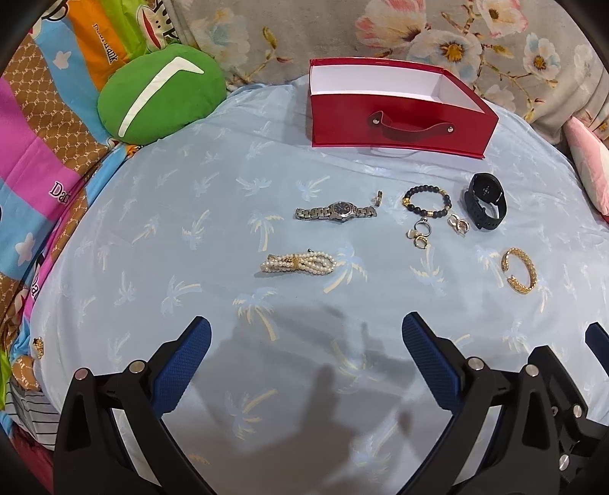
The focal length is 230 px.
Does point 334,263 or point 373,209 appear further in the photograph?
point 373,209

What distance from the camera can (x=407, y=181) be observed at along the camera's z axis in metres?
0.288

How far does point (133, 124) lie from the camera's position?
39.3cm

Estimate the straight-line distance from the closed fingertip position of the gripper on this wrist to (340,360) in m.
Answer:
0.074

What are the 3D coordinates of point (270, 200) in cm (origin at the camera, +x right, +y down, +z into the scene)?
(-4.1, -5.8, 28.3)

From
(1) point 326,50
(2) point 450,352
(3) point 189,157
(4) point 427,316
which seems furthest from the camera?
(1) point 326,50

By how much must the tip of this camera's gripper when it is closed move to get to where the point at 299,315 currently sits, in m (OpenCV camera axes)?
(-0.004, 0.024, 0.065)

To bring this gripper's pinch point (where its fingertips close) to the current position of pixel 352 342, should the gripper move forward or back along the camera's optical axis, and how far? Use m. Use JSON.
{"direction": "forward", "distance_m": 0.048}

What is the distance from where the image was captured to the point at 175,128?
474 mm

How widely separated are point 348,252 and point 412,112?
24.3 centimetres

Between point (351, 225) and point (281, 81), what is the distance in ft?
1.798

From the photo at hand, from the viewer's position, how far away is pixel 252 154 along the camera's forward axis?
35.1 centimetres

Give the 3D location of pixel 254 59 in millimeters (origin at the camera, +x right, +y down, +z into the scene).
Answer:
(-138, -513, 479)

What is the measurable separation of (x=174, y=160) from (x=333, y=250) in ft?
1.172

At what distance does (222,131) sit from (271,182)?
223 millimetres

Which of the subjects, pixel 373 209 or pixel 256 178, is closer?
pixel 373 209

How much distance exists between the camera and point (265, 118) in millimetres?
433

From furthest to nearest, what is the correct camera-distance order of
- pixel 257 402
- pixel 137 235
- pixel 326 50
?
1. pixel 326 50
2. pixel 137 235
3. pixel 257 402

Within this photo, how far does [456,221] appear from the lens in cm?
24.3

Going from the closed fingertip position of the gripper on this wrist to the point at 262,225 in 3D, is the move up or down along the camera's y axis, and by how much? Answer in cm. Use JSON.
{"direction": "up", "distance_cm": 5.9}

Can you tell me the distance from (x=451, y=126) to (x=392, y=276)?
281 mm

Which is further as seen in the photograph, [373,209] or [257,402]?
[373,209]

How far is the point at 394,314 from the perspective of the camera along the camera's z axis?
0.188 m

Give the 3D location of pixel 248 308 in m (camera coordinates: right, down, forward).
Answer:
(-0.051, 0.055, 0.202)

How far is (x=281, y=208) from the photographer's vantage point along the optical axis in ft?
0.895

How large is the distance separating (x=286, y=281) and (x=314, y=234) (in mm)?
61

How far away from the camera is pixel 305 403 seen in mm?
152
